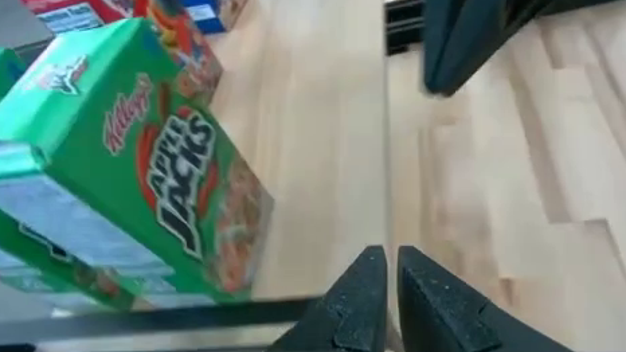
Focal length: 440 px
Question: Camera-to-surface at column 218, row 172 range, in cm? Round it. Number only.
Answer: 20

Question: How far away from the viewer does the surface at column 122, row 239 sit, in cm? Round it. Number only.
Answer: 16

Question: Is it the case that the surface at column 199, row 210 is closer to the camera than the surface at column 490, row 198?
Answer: yes

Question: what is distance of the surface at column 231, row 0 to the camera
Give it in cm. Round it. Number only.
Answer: 40

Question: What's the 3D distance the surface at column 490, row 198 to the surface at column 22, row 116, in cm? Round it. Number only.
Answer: 34

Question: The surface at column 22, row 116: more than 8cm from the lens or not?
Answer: yes

